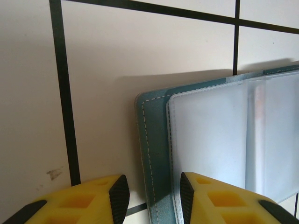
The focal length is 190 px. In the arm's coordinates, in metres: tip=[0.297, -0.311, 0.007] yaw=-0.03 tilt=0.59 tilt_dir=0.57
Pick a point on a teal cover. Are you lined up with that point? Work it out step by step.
Teal cover: pixel (152, 140)
Going straight down, the gripper lands at: (151, 180)
Gap right in the image ≈ -0.002 m
Gap up in the image ≈ 0.022 m
Image right, in the arm's axes = (cos(yaw), sin(yaw)) = (cos(-0.03), sin(-0.03)) = (1.000, -0.030)
Image up, in the arm's axes = (-sin(yaw), cos(yaw)) = (0.030, 1.000)
Move = gap right · image right + gap up · image up = -0.002 · (1.000, -0.030) + 0.022 · (0.030, 1.000) = (-0.001, 0.022) m
New position = tip + move = (0.297, -0.311) + (-0.001, 0.022) = (0.296, -0.289) m
Distance to move = √((-0.001)² + 0.022²) = 0.022 m
Lined up (within 0.02 m)? 0.022 ≥ 0.02, so no
